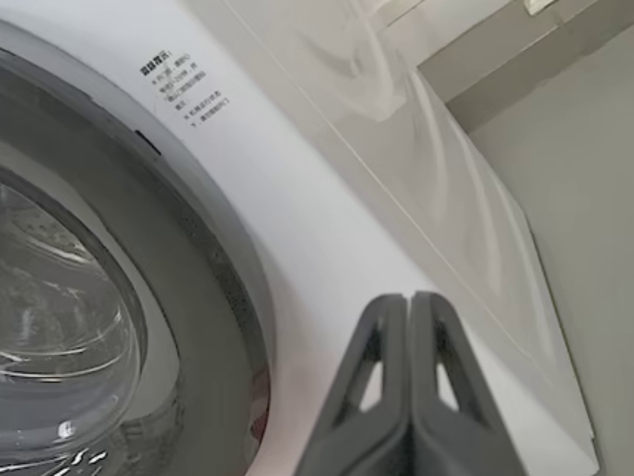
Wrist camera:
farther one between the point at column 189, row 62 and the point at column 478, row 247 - The point at column 478, row 247
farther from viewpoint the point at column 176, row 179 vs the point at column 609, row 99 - The point at column 609, row 99
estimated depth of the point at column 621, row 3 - 116.9cm
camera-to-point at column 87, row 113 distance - 42.1cm
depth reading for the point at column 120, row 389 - 58.9cm
